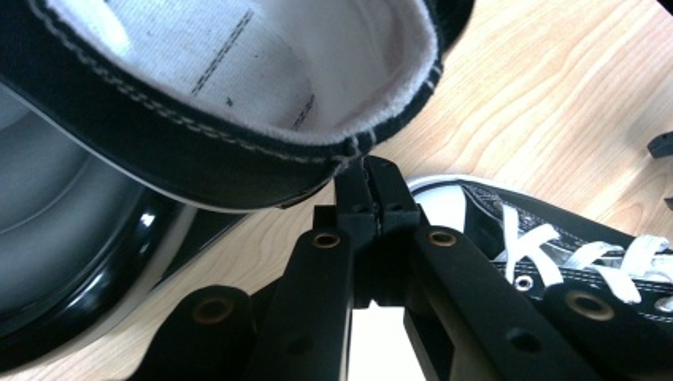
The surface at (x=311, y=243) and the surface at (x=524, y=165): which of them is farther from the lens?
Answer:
The surface at (x=524, y=165).
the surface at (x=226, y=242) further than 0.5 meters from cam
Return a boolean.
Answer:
False
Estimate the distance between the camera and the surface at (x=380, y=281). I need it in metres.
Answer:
About 0.091 meters.
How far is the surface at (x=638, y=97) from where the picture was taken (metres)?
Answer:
About 0.301 meters.
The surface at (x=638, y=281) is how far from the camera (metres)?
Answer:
About 0.173 meters.
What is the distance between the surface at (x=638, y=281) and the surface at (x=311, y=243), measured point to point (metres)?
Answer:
About 0.189 meters.
